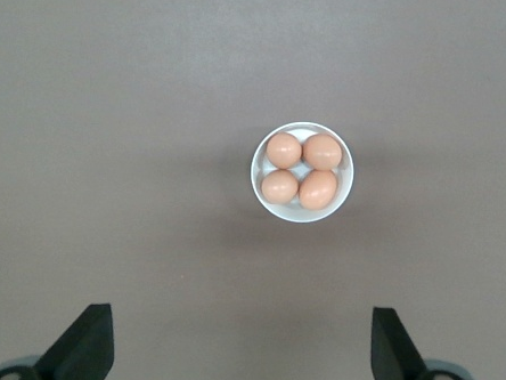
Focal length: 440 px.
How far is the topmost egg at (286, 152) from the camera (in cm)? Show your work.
Actual size ≈ 4.1 cm
Edges: (271, 137), (296, 162)
Apparent size = √((296 - 271)² + (162 - 137)²) = 35 px
Distance from the camera = focal length × actual size / apparent size = 440 × 4.1 / 35 = 51.5 cm
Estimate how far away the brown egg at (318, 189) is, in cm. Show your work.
Actual size ≈ 4.6 cm
Edges: (318, 170), (318, 209)
Apparent size = 209 - 170 = 39 px
Distance from the camera = focal length × actual size / apparent size = 440 × 4.6 / 39 = 51.9 cm
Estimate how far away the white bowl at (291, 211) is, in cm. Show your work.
Actual size ≈ 12.1 cm
Edges: (251, 172), (352, 172)
Apparent size = 352 - 251 = 101 px
Distance from the camera = focal length × actual size / apparent size = 440 × 12.1 / 101 = 52.7 cm
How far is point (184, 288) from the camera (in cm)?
58.8
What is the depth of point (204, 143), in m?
0.556
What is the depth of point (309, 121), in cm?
55.3
